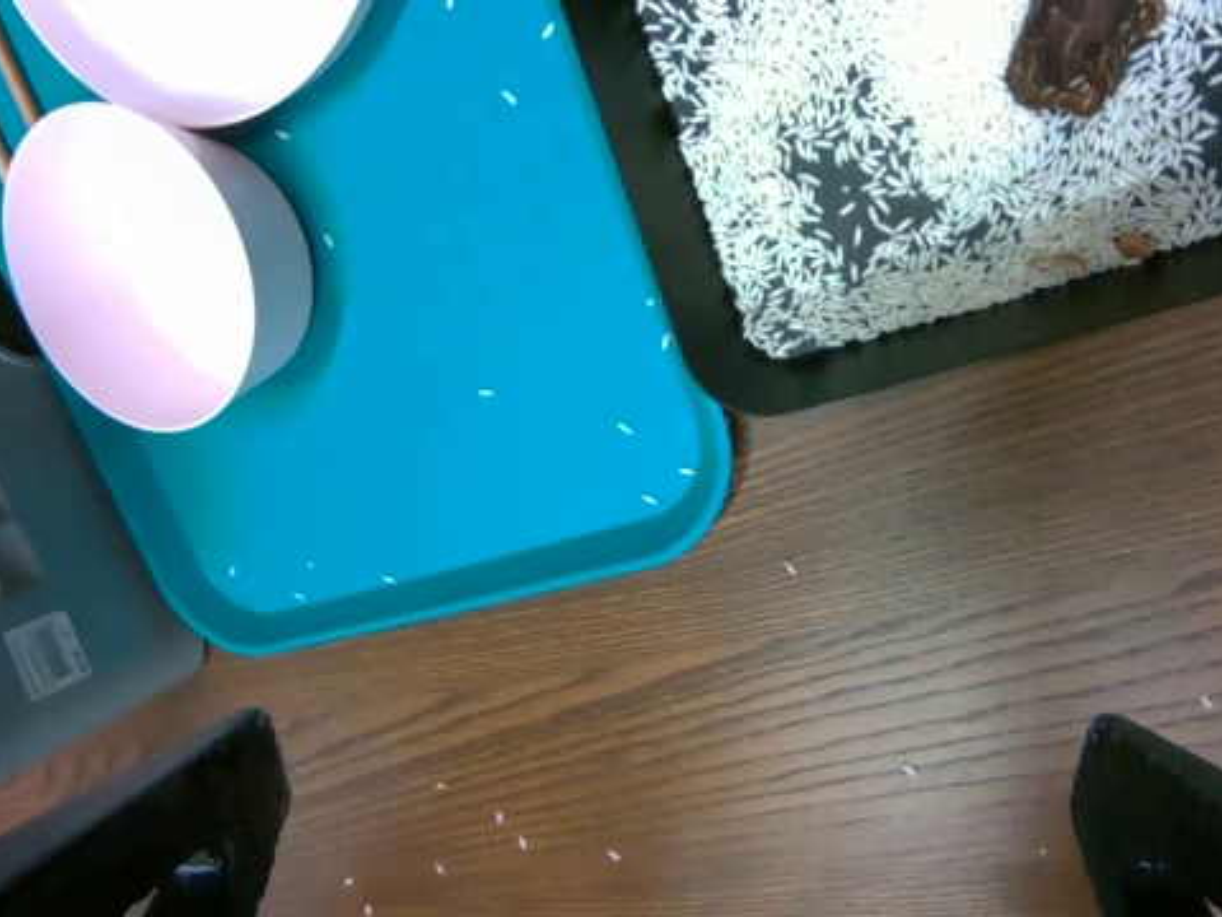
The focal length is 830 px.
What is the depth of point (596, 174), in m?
0.28
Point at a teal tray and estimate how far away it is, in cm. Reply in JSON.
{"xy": [474, 459], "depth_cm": 33.5}
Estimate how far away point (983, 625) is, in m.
0.29
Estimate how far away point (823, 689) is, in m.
0.32
